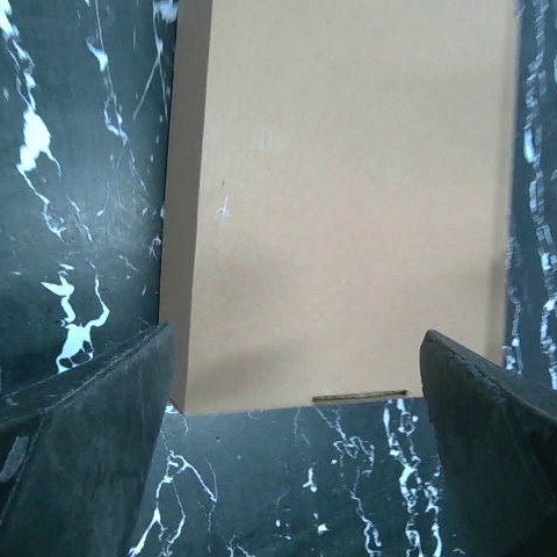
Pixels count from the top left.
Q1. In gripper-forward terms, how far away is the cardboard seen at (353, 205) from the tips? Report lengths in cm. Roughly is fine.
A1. About 9 cm along the axis.

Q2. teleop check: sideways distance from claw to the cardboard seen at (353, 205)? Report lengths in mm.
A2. From here, 27 mm right.

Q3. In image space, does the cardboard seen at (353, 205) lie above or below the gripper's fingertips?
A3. The cardboard seen at (353, 205) appears above the gripper's fingertips in the photo.

